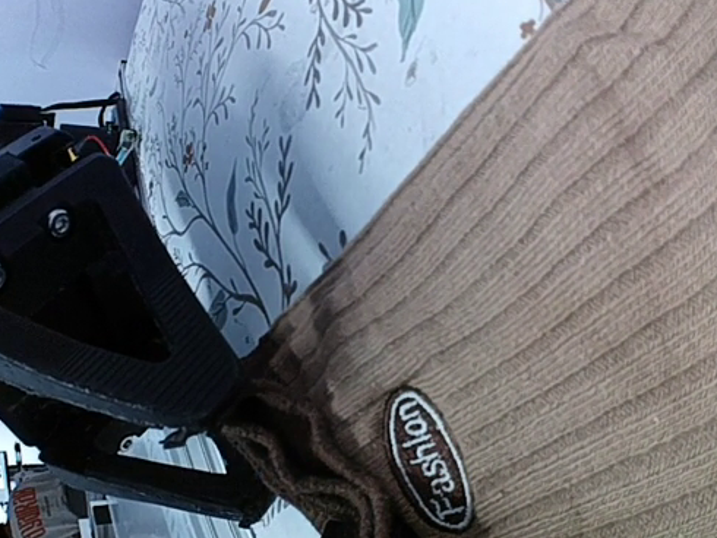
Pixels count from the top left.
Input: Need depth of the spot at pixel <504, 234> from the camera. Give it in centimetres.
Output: approx. 7.4 cm
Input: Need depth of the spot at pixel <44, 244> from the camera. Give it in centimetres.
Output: approx. 10.2 cm
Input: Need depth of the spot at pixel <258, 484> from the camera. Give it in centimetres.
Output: approx. 11.9 cm
